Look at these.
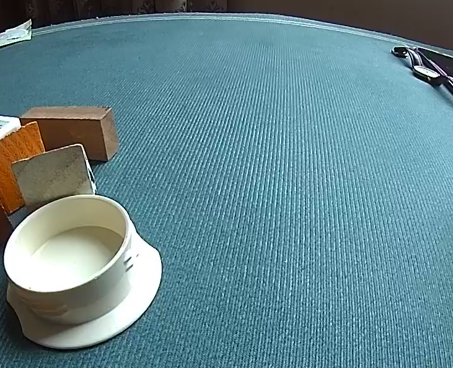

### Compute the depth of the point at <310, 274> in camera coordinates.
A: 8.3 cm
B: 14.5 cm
B: 14.5 cm

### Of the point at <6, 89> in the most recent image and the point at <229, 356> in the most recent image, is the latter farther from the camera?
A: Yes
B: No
B: No

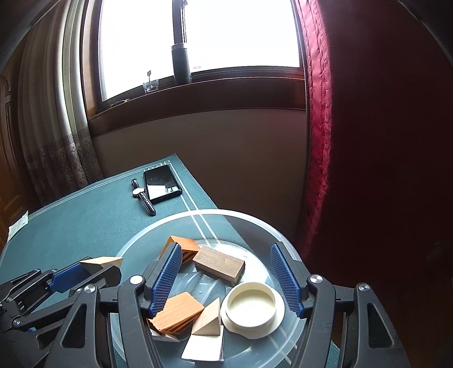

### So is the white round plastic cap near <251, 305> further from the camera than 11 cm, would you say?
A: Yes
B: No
A: Yes

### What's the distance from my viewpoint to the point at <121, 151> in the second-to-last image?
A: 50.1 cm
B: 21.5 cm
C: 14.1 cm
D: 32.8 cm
B: 21.5 cm

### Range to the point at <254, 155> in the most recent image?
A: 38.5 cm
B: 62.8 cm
B: 62.8 cm

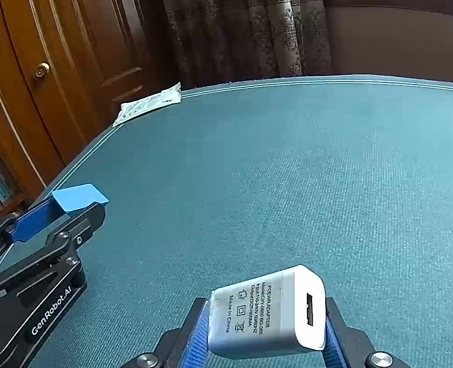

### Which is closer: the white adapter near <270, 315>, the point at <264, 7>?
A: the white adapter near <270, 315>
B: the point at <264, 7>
A: the white adapter near <270, 315>

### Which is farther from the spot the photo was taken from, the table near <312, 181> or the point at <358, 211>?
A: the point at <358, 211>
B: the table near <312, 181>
B: the table near <312, 181>

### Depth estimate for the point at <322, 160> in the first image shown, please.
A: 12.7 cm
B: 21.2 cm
B: 21.2 cm

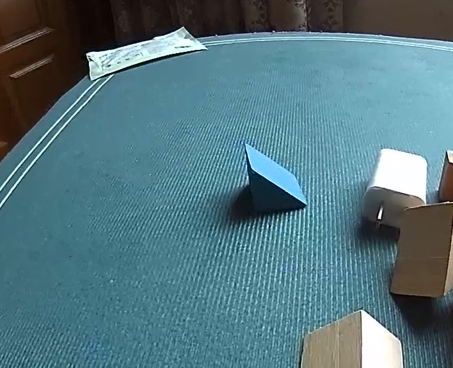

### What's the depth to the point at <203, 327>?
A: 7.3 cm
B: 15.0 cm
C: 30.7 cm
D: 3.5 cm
B: 15.0 cm

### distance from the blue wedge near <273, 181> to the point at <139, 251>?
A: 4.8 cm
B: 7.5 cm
B: 7.5 cm

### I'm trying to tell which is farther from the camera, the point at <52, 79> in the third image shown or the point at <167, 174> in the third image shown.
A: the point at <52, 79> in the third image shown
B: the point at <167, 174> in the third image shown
A: the point at <52, 79> in the third image shown

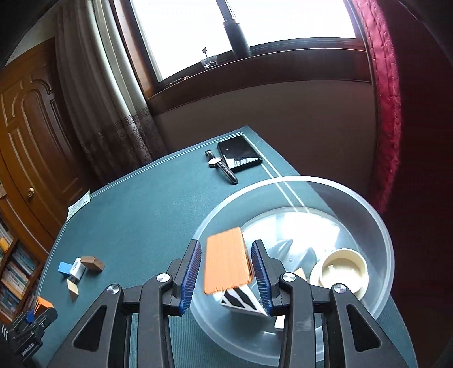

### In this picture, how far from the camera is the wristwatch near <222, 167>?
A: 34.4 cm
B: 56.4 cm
A: 34.4 cm

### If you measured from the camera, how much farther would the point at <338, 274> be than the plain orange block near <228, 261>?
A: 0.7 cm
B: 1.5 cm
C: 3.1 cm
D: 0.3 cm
C: 3.1 cm

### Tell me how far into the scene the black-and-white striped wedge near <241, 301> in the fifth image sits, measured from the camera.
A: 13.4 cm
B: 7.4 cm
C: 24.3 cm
A: 13.4 cm

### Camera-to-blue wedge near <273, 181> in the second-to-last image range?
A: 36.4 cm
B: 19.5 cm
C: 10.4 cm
B: 19.5 cm

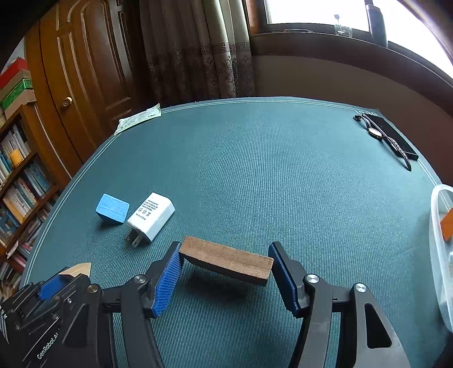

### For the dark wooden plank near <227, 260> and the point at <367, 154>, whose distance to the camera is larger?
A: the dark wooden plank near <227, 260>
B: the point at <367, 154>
B: the point at <367, 154>

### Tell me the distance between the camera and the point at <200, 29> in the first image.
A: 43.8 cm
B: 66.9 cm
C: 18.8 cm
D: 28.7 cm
A: 43.8 cm

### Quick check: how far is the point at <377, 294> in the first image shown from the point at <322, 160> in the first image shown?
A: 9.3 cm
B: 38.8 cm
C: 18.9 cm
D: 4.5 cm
A: 9.3 cm

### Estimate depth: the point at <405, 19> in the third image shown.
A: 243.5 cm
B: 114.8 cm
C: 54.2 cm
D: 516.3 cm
C: 54.2 cm

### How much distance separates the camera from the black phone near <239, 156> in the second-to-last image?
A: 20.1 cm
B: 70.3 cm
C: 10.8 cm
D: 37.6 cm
D: 37.6 cm

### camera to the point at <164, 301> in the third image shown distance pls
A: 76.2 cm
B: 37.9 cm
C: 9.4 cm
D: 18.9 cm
D: 18.9 cm

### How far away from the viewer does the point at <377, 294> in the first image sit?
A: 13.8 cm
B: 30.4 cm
A: 13.8 cm

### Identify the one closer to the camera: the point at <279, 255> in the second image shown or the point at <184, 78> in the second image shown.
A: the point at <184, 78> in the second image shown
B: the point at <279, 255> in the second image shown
B: the point at <279, 255> in the second image shown

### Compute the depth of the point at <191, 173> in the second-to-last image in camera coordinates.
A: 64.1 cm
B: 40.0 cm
B: 40.0 cm

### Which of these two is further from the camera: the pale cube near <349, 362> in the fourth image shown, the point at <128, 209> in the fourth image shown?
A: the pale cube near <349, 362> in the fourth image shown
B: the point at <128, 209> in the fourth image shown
B: the point at <128, 209> in the fourth image shown

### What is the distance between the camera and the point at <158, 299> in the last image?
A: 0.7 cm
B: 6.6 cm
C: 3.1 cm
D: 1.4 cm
B: 6.6 cm

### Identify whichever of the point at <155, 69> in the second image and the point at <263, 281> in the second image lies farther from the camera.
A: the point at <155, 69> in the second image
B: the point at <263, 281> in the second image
A: the point at <155, 69> in the second image

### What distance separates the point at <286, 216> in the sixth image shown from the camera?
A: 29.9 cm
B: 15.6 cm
B: 15.6 cm

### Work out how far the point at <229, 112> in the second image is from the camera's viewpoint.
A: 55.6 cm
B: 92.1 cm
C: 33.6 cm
A: 55.6 cm

